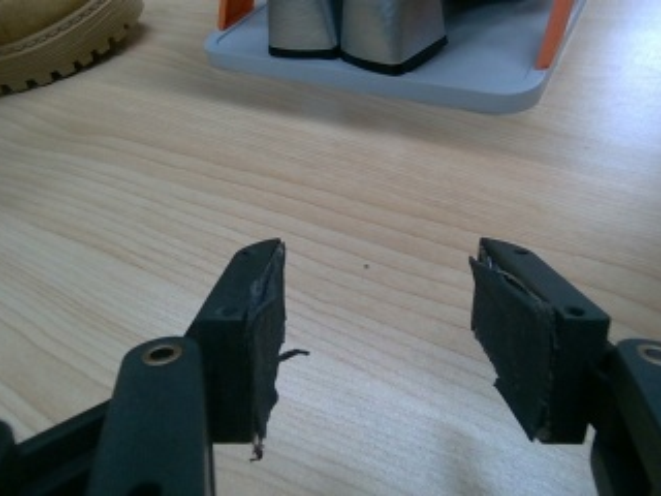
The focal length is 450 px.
From the camera, pixel (451,230) is more distant than pixel (219,304) by 4.6 inches.
Relative to the camera, pixel (476,246) sits at a depth of 7.3 inches.
Of pixel (639,377) and pixel (517,377), the lower depth value goes to pixel (639,377).
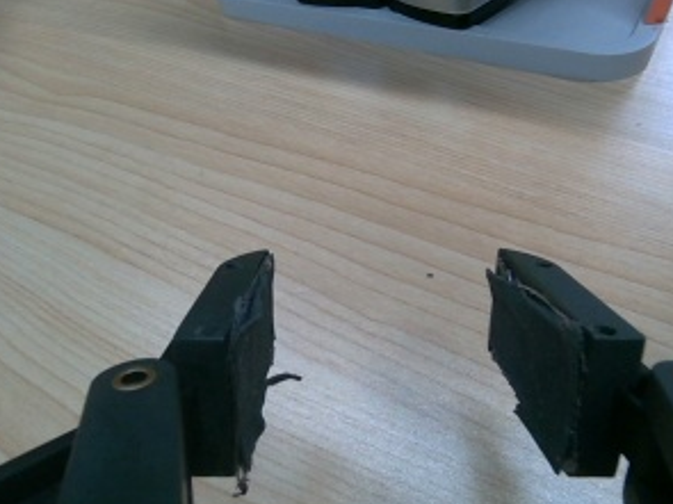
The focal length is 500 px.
From the camera, pixel (441,23) is more distant than pixel (350,338) by 3.3 inches.
Relative to the camera, pixel (295,320) sits at a depth of 6.1 inches.
Of pixel (236,206) and pixel (304,391), the lower depth value goes to pixel (304,391).
